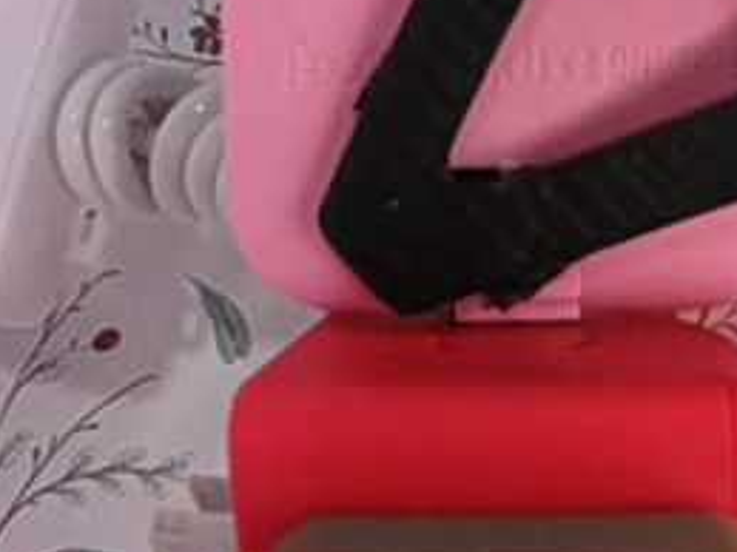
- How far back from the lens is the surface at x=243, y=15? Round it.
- That's 0.10 metres.
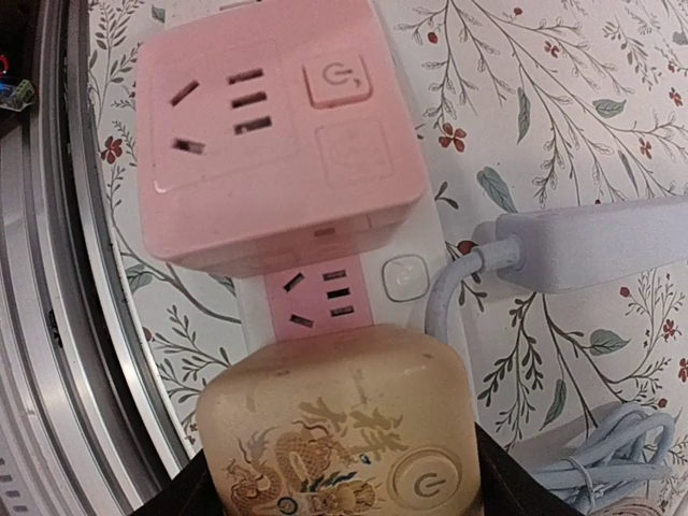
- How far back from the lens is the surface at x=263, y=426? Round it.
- That's 0.06 metres.
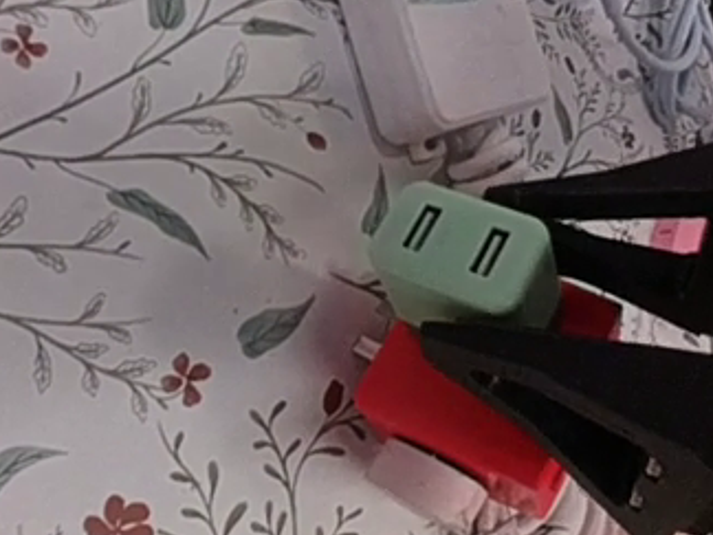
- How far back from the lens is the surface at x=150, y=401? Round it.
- That's 0.20 metres.
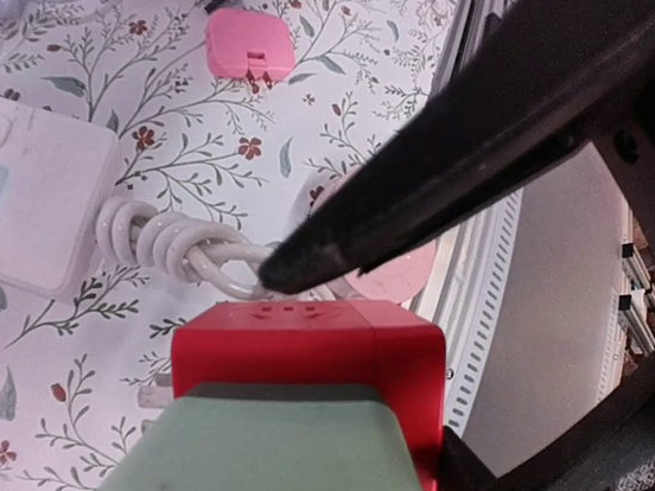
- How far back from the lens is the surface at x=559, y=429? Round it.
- That's 0.44 metres.
